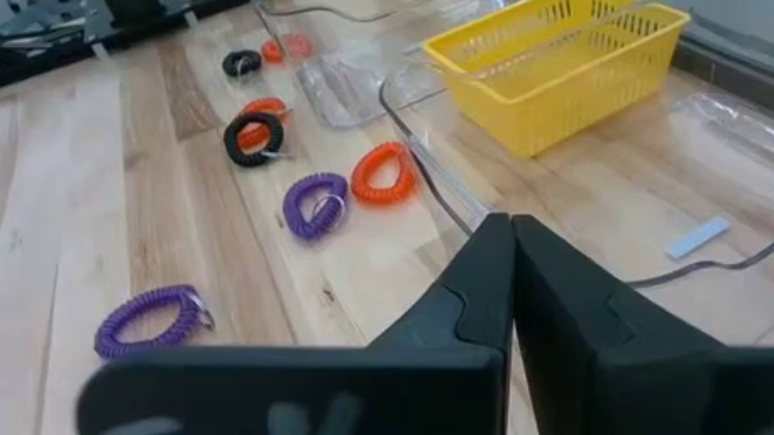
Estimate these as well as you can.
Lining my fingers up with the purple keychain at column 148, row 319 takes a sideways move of 18.5 centimeters left.
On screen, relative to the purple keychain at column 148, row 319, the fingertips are higher.
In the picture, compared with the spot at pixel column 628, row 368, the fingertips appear higher.
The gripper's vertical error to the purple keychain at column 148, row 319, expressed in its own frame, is 14.8 centimeters down.
